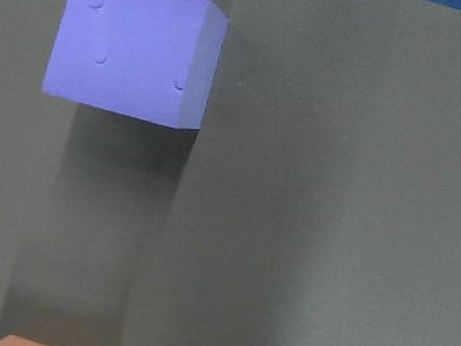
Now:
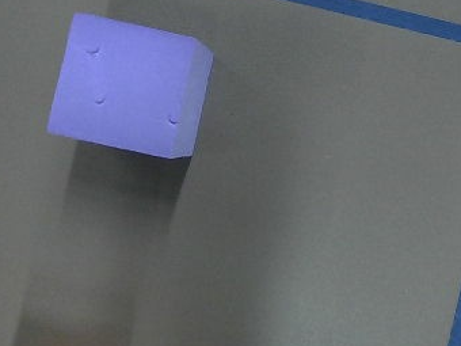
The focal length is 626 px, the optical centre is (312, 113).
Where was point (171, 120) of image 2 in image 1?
[177, 85]
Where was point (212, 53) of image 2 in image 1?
[227, 18]
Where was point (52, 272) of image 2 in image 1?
[43, 245]
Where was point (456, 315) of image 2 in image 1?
out of view
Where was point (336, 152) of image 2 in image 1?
[356, 134]
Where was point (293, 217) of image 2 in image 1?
[305, 202]
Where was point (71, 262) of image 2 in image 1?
[64, 236]
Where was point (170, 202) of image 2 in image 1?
[173, 178]
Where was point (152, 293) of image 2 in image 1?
[149, 275]
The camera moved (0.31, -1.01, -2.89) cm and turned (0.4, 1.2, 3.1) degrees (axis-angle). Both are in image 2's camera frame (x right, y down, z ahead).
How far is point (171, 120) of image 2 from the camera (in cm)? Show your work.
In image 1: (177, 85)
Lens distortion: small
Corrected for the turn = (177, 85) rotated by (-0.4, -1.2, -3.1) degrees = (162, 97)
Shift in y = 97 − 120 = -23 px
Pixels from centre = 97 − 113 = -16 px
Depth = (focal length × move down − pixels from centre × move ahead) ÷ shift = (626 × (-1.01) − (-16) × (-2.89)) ÷ (-23) = (-632.26 − 46.24) ÷ (-23) = -678.5 ÷ (-23) = 29.5 cm
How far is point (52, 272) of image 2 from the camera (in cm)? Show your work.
In image 1: (43, 245)
Lens distortion: small
Corrected for the turn = (43, 245) rotated by (-0.4, -1.2, -3.1) degrees = (35, 266)
Shift in x = 35 − 52 = -17 px
Pixels from centre = 35 − 312 = -277 px
Depth = (focal length × move right − pixels from centre × move ahead) ÷ shift = (626 × 0.31 − (-277) × (-2.89)) ÷ (-17) = (194.06 − 800.53) ÷ (-17) = -606.47 ÷ (-17) = 35.7 cm
